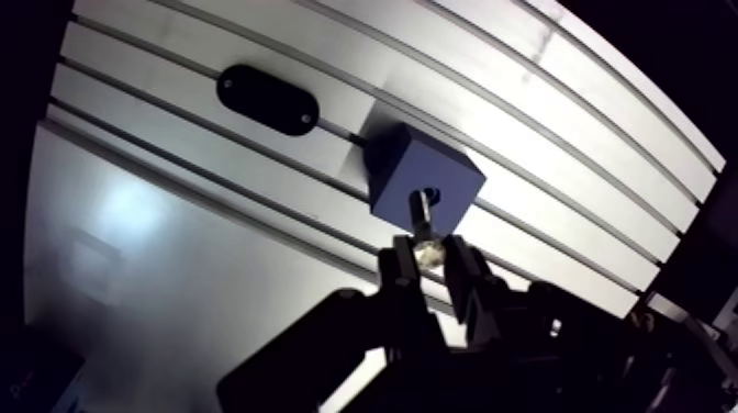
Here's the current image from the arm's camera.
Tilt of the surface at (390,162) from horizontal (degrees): 85
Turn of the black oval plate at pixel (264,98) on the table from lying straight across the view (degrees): 27
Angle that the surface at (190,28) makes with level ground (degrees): 0
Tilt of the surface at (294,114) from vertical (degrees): 83
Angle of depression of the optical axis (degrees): 69
